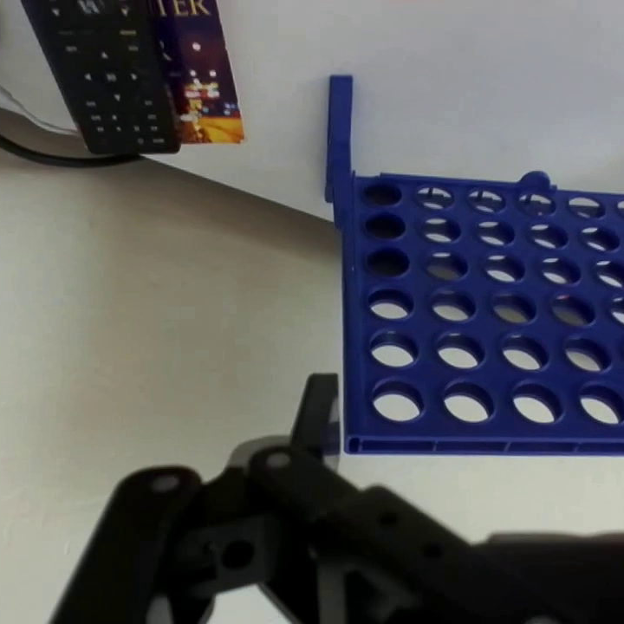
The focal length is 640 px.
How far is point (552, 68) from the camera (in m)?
0.42
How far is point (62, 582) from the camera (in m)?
0.31
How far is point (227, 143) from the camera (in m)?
0.42
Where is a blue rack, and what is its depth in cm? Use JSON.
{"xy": [541, 297], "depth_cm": 29.4}
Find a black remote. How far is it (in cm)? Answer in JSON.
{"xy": [94, 33], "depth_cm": 33.3}
